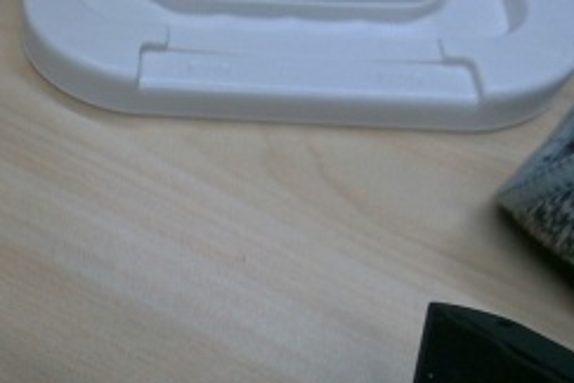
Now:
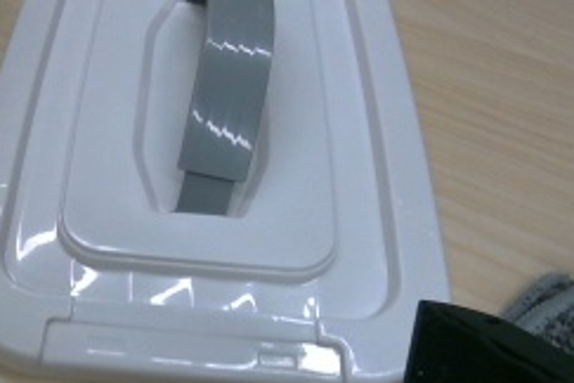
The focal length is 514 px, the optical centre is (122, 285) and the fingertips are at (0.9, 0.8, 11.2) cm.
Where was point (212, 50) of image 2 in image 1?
out of view
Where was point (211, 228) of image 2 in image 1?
out of view
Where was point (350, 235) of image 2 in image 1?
out of view
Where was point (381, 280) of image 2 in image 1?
[500, 6]
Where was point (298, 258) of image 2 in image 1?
out of view
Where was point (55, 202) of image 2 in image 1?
out of view
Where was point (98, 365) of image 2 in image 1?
[201, 89]
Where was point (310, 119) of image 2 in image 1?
out of view
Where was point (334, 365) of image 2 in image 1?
[465, 83]
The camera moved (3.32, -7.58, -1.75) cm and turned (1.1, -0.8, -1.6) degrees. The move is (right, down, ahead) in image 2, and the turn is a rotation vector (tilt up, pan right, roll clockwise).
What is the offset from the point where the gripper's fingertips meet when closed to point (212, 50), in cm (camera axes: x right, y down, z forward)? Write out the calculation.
Same point in image 1: out of view, so can't triangulate
Depth ≈ 17.3 cm
Right of the camera = (x - centre x) · depth / focal length = (212 - 122) · 17.3 / 514 = 3.0 cm
Down from the camera = (y - centre y) · depth / focal length = (50 - 285) · 17.3 / 514 = -7.9 cm
Offset = (right, down, depth) - fingertips = (3.0, -7.9, 17.3) - (0.9, 0.8, 11.2) = (2.1, -8.7, 6.1) cm
Between the fingers? no
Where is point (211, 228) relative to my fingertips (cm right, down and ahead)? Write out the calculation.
Same point in image 1: out of view, so can't triangulate
Depth ≈ 17.9 cm
Right of the camera = (x - centre x) · depth / focal length = (211 - 122) · 17.9 / 514 = 3.1 cm
Down from the camera = (y - centre y) · depth / focal length = (228 - 285) · 17.9 / 514 = -2.0 cm
Offset = (right, down, depth) - fingertips = (3.1, -2.0, 17.9) - (0.9, 0.8, 11.2) = (2.2, -2.8, 6.7) cm
Between the fingers? no
